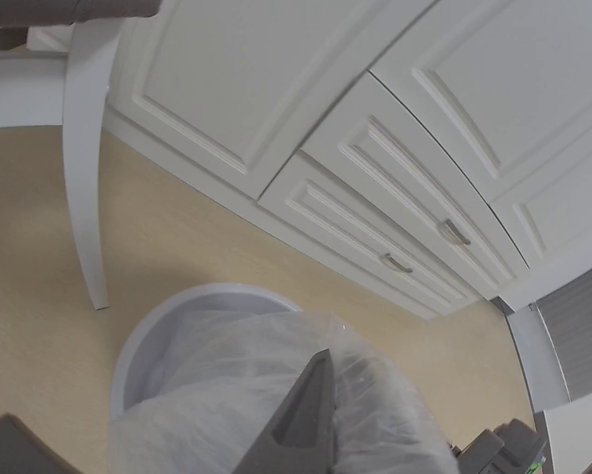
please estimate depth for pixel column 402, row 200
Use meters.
0.462m
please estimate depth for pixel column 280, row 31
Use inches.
12.0in
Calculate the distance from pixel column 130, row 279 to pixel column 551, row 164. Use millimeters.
879mm
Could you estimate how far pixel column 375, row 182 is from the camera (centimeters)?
44.6cm
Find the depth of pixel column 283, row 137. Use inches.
17.1in
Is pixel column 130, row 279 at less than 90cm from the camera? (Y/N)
Y
